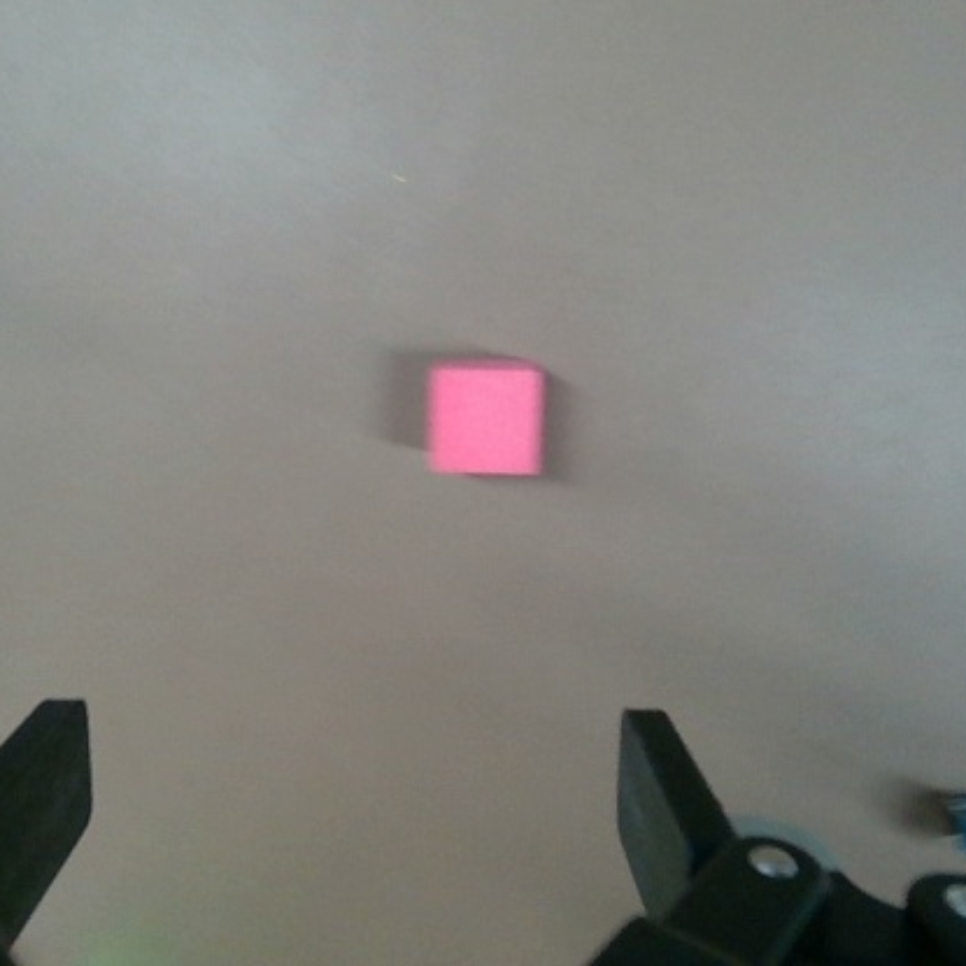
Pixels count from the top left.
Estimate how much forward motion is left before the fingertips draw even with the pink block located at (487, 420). 0.347 m or so.
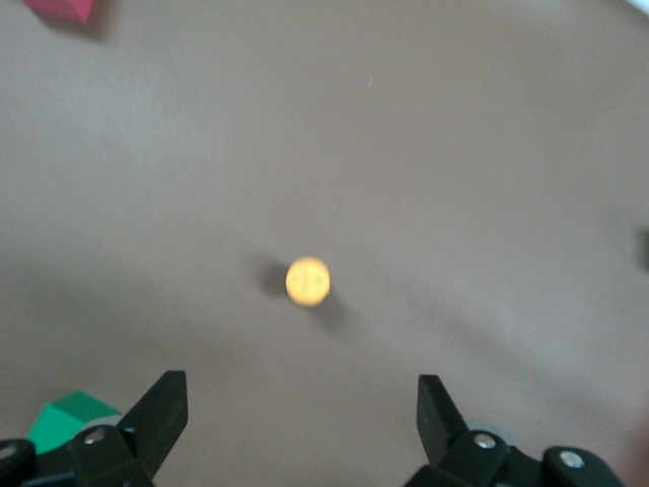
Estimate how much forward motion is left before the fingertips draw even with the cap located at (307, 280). 0.181 m or so.
